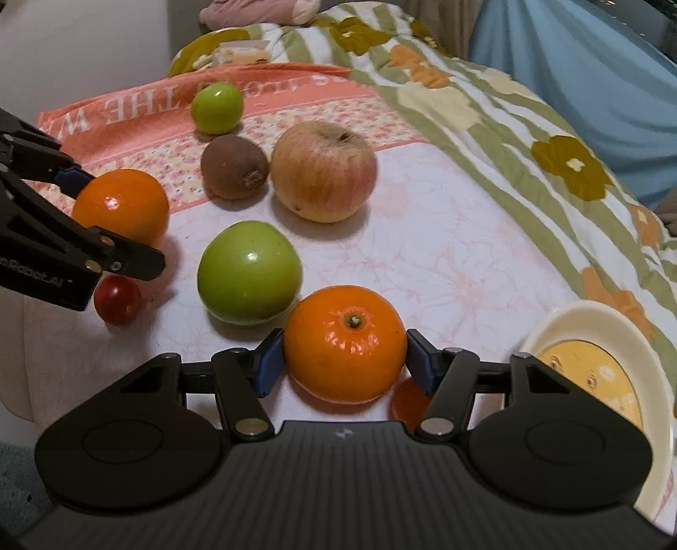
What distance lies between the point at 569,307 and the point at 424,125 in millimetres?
652

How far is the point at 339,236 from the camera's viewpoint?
0.721 ft

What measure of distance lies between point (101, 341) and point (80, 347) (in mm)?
18

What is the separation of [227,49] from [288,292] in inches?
31.47

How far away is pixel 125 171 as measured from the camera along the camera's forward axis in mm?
139

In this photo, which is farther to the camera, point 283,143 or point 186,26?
point 186,26

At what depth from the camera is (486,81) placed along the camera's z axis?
95.2 centimetres

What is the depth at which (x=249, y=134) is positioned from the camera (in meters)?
0.282

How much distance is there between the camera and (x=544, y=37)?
88.8 cm

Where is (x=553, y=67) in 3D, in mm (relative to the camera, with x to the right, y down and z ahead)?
(907, -847, 938)

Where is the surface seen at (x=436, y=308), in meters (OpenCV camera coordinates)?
(0.060, 0.029, 0.196)

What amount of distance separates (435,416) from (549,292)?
0.214 meters

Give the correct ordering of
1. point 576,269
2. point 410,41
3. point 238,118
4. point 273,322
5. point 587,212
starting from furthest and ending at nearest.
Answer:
point 410,41, point 587,212, point 576,269, point 238,118, point 273,322

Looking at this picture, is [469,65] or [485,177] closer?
[485,177]

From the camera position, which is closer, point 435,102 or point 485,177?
point 485,177

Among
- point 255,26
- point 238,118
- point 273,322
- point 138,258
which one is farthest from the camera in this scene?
point 255,26

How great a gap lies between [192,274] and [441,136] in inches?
26.50

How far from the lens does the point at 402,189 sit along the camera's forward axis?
0.851ft

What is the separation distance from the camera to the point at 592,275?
0.479m

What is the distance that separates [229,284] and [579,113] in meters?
1.474

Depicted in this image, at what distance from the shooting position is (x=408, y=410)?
138 mm

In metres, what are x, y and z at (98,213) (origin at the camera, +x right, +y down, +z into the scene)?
(-0.122, -0.025, 0.122)

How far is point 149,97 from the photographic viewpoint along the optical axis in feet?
0.789
